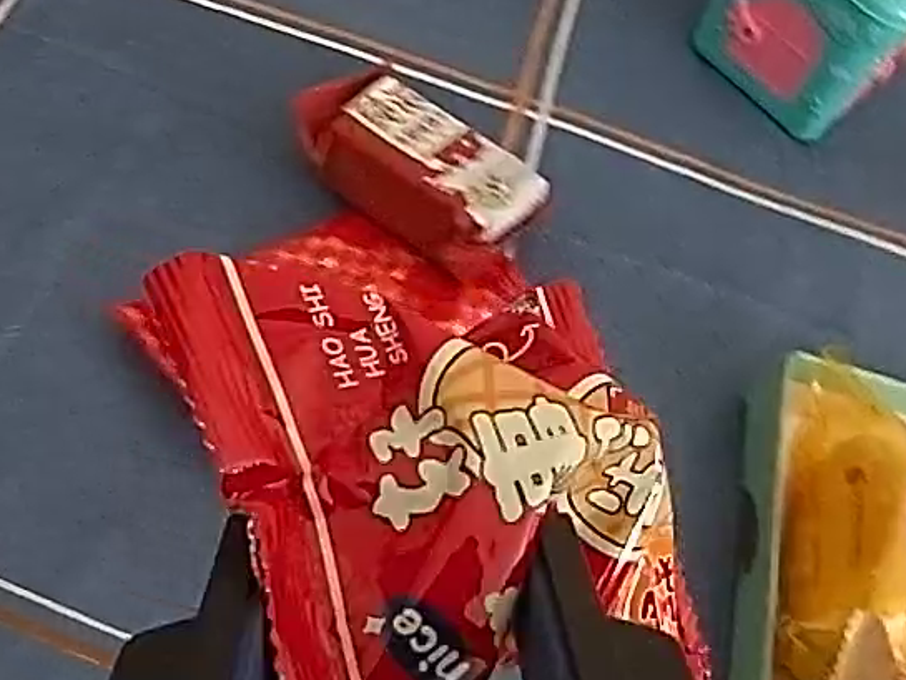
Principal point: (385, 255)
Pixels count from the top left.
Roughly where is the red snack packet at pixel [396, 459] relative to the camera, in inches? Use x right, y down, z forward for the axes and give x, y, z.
(0.0, 0.8, 4.4)
